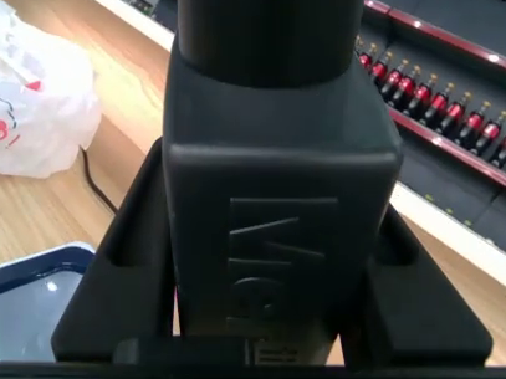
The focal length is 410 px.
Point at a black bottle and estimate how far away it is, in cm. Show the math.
Position in the image: (456, 111)
Edge pixels: (443, 133), (467, 92)
Size in pixels = √((467 − 443)² + (133 − 92)²) = 48 px
Actual size ≈ 20.5 cm
Depth = focal length × actual size / size in pixels = 410 × 20.5 / 48 = 175.1 cm
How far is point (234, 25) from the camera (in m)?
0.063
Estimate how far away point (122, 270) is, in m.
0.076
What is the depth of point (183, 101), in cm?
6.7
